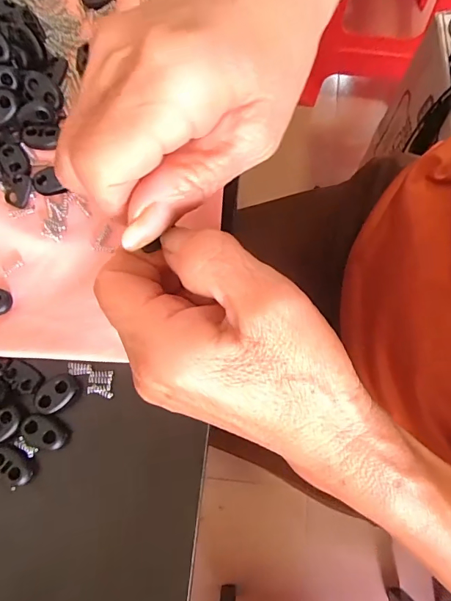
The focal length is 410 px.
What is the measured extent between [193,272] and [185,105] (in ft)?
0.17

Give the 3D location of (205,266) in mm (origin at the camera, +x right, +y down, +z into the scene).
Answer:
(-7, -11, 139)

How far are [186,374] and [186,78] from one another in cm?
9.1

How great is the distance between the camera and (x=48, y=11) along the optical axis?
0.850 feet

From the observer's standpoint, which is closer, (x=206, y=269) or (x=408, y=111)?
(x=206, y=269)

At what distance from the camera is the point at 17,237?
223 millimetres

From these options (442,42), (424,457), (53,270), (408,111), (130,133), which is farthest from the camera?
(408,111)

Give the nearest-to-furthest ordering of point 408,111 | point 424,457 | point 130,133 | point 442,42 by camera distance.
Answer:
point 130,133
point 424,457
point 442,42
point 408,111

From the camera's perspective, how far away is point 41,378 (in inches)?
8.04

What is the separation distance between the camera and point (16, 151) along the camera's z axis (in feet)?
0.77

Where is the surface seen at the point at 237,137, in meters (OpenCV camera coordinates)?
(0.004, -0.057, 0.148)

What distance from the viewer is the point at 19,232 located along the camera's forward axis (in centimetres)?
22.4

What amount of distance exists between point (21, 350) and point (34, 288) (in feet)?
0.11

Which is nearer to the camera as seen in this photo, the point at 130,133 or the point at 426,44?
the point at 130,133

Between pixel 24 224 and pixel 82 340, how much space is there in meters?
0.07

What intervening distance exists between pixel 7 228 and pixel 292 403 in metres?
0.18

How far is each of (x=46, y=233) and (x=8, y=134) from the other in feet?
0.22

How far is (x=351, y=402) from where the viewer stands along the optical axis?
5.63 inches

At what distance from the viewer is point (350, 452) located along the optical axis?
146mm

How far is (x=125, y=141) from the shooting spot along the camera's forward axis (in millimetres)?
132

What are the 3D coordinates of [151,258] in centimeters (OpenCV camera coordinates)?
(-3.0, -1.7, 16.8)

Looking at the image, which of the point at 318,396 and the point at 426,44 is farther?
the point at 426,44

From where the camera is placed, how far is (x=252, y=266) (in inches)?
5.39
